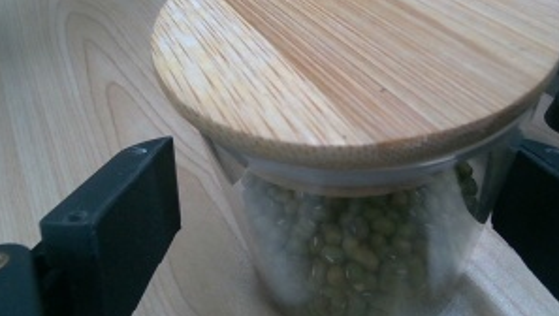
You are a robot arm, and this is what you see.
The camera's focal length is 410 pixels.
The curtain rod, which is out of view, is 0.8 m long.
Pick the farther one: the spot at pixel [243, 277] or the spot at pixel [78, 226].

The spot at pixel [243, 277].

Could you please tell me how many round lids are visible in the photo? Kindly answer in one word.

One

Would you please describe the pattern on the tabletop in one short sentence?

The tabletop has a light wood-grain pattern with curved lines.

Compared with the spot at pixel [51, 15], is the spot at pixel [266, 286] farther from the camera? (Y/N)

N

Estimate the distance between the camera and the spot at pixel [93, 219].

I'd say 6.7 cm.

Depth estimate for the upright green-bean jar at [366, 217], please.

7.1 cm.

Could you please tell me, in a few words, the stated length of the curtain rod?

0.8 m

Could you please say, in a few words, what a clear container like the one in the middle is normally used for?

Storing dry food

